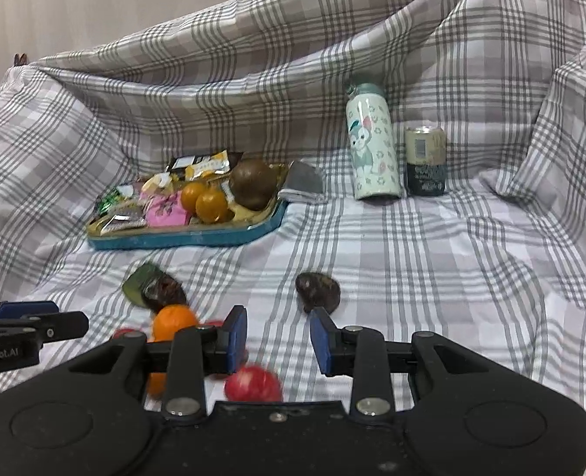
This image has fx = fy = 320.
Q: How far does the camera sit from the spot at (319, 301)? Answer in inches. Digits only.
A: 10.1
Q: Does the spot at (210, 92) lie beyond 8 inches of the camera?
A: Yes.
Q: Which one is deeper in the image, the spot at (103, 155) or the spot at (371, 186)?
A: spot at (103, 155)
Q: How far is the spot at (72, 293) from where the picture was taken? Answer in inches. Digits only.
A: 12.6
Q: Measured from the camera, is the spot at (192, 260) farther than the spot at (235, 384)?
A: Yes.
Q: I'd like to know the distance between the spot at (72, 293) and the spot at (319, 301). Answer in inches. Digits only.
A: 11.4
